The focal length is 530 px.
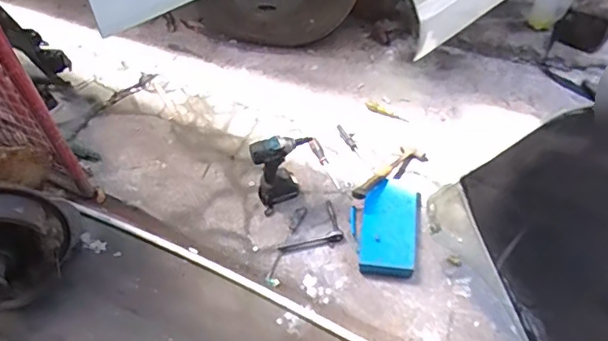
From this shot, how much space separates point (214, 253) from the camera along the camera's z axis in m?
1.527

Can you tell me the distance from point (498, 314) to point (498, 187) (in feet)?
1.642

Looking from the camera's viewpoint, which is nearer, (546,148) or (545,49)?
(546,148)

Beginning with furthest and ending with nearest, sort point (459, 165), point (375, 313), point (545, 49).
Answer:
1. point (545, 49)
2. point (459, 165)
3. point (375, 313)

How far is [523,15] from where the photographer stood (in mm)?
1888

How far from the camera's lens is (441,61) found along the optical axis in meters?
1.893

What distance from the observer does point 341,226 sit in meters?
1.531

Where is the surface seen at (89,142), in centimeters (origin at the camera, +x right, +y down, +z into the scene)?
(-69.9, -9.1, 173.8)

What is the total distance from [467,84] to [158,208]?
1.103 meters

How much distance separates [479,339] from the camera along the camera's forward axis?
134.1cm

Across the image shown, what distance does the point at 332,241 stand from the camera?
151.6 cm

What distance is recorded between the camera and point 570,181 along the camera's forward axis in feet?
5.836

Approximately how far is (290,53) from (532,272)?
119.7 centimetres

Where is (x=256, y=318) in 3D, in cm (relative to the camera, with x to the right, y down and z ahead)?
(-12.6, 39.2, 141.1)

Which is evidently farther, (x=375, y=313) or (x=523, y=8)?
(x=523, y=8)

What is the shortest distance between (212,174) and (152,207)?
20.6 cm

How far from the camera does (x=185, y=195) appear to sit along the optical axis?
5.364 ft

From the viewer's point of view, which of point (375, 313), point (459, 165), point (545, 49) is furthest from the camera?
point (545, 49)

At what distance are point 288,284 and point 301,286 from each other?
0.035 metres

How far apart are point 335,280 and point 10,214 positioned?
32.24 inches

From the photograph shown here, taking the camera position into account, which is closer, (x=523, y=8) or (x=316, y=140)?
(x=316, y=140)

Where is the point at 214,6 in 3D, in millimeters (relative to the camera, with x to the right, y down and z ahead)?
(-311, -572, 1867)

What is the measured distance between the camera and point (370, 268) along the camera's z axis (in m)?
1.429
